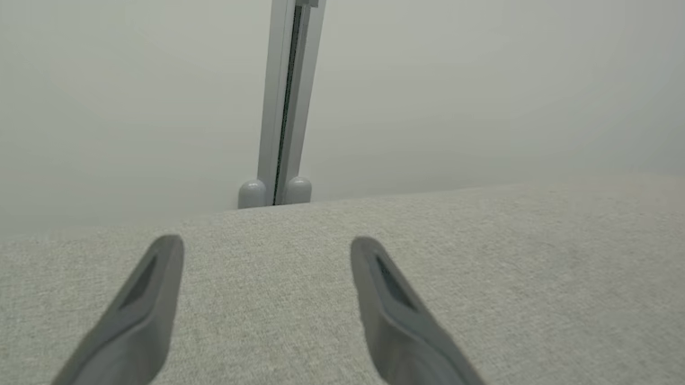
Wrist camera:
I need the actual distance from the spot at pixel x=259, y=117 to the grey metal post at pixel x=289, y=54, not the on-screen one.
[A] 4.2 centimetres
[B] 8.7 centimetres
B

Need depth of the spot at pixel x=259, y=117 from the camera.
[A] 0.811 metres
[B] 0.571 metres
B

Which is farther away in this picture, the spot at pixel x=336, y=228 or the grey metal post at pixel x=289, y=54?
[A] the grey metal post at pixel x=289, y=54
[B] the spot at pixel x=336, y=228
A

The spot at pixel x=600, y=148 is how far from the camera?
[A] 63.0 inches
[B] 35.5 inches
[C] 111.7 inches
B

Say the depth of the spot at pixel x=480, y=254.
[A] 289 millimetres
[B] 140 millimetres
A

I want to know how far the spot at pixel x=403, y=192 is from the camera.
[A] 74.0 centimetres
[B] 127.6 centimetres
A

